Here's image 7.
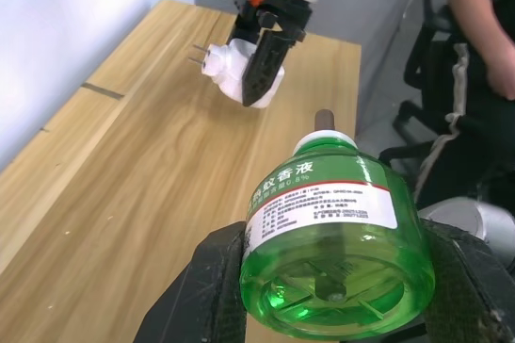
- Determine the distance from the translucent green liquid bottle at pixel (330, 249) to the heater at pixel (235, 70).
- I get 29.4 cm.
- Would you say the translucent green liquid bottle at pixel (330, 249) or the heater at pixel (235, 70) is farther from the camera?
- The farther one is the heater.
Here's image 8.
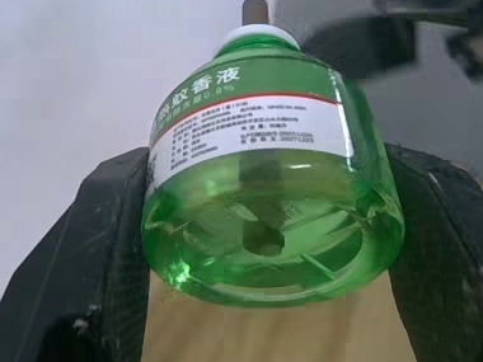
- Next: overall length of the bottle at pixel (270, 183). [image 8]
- close to 5.6 cm
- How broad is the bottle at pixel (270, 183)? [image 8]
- I'd estimate 3.8 cm.
